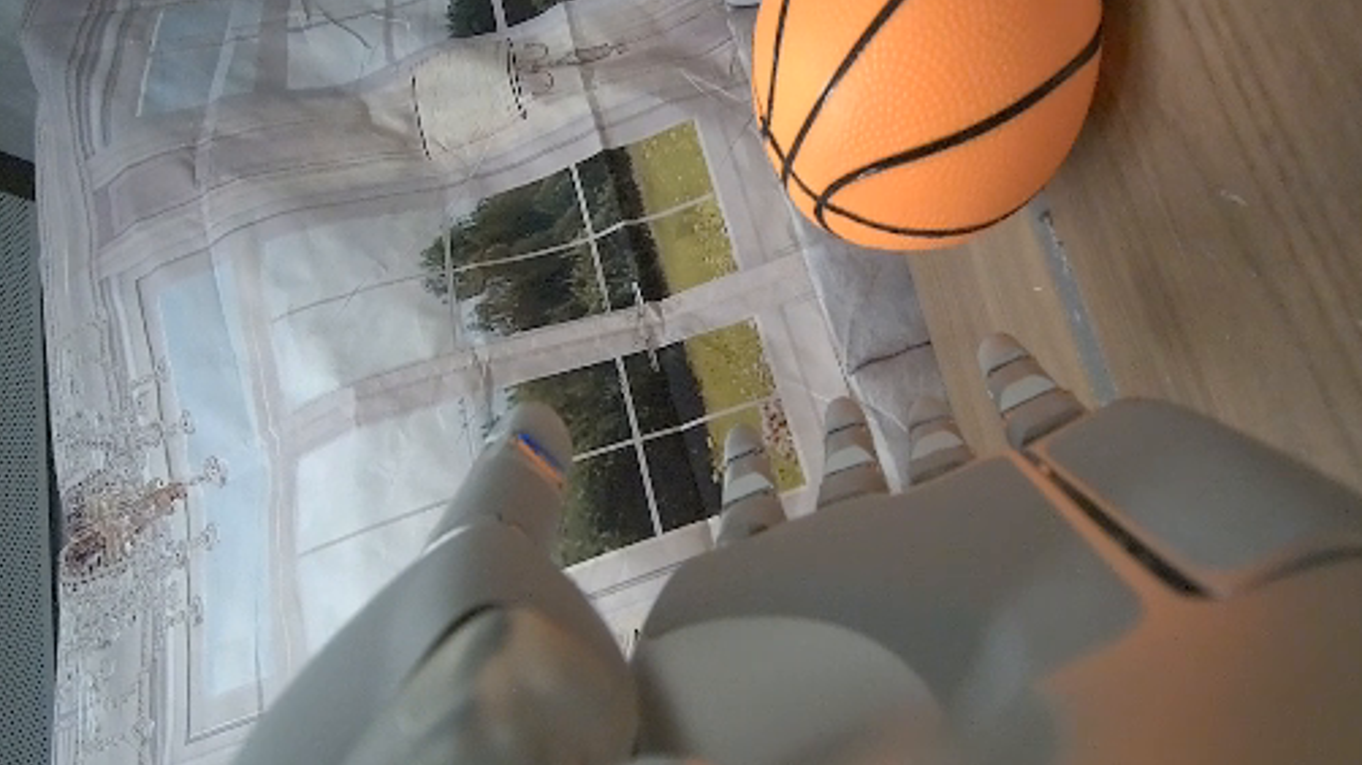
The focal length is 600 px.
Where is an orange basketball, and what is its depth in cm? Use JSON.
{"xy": [926, 23], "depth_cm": 15.8}
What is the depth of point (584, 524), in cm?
47.6
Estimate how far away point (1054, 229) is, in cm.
26.2
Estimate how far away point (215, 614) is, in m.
0.514
